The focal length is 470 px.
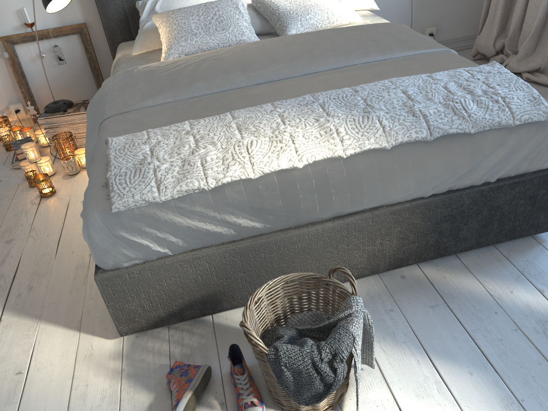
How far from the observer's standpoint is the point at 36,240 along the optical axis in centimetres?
221

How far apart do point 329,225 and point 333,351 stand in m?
0.50

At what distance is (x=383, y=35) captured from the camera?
7.35 feet

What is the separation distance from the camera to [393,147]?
1479 mm

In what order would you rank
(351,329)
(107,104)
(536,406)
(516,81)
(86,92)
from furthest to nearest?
(86,92) → (107,104) → (516,81) → (536,406) → (351,329)

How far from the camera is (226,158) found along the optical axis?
1.42m

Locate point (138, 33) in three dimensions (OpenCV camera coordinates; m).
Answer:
(-0.75, -1.01, 2.65)

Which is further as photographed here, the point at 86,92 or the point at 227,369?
the point at 86,92

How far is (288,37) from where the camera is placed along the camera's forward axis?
228cm

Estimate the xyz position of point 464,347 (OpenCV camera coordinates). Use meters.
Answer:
(0.59, 0.41, 1.47)

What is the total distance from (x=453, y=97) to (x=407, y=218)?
1.39 feet

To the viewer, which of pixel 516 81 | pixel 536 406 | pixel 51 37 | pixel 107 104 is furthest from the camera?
pixel 51 37

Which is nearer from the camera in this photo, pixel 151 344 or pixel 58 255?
pixel 151 344

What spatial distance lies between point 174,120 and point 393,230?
0.89 m

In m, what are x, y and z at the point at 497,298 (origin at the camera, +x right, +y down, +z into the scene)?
(0.76, 0.29, 1.61)

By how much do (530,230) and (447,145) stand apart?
0.57m

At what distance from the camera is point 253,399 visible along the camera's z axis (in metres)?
1.35

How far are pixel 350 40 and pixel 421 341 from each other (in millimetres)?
1376

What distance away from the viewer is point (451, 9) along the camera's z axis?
11.6ft

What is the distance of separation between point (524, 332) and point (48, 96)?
10.3 ft

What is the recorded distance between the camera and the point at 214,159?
142 cm

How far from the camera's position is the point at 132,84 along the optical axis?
2.13m

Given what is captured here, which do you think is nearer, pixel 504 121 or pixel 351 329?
pixel 351 329
